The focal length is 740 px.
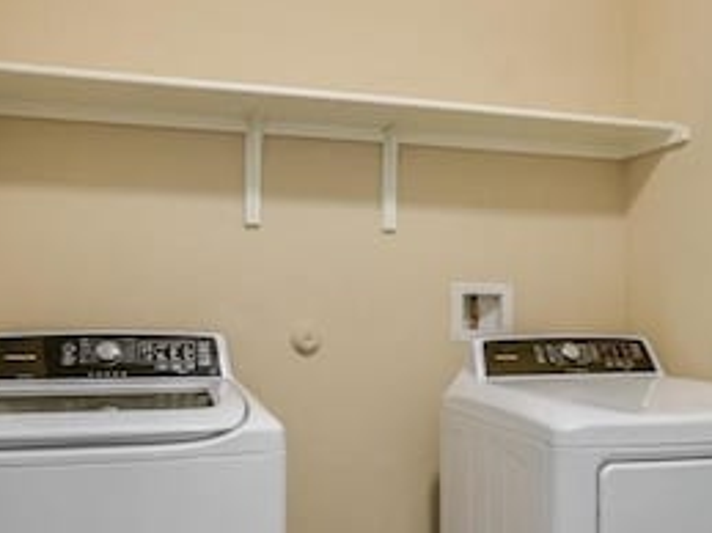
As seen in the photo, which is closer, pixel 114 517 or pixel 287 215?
pixel 114 517

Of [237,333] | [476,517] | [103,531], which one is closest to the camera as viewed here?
[103,531]

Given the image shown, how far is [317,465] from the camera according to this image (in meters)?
2.20

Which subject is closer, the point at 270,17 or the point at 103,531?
the point at 103,531

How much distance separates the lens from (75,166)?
2.11 m

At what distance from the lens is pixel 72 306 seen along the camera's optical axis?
6.83ft

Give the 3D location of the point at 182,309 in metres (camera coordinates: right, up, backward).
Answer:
(-0.50, -0.13, -2.15)

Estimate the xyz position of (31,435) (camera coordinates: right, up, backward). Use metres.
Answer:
(-0.54, -0.28, -1.23)

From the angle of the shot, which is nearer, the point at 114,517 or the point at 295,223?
the point at 114,517

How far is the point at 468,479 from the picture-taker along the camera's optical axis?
6.23 feet

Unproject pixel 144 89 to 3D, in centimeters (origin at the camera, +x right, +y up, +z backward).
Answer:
(-54, 45, -196)

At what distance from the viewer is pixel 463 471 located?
1938 mm

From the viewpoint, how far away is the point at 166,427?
128 centimetres

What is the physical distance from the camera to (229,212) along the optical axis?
7.23 feet

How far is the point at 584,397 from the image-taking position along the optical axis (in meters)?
1.81

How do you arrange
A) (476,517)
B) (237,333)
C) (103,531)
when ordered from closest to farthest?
(103,531) < (476,517) < (237,333)

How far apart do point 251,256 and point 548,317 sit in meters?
0.99

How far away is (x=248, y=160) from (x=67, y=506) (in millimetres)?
1228

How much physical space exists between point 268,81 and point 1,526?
1.46m

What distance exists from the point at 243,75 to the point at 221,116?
0.15 m

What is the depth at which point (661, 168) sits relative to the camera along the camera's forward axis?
2.34 m

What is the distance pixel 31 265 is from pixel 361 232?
3.08ft

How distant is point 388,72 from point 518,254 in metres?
0.71
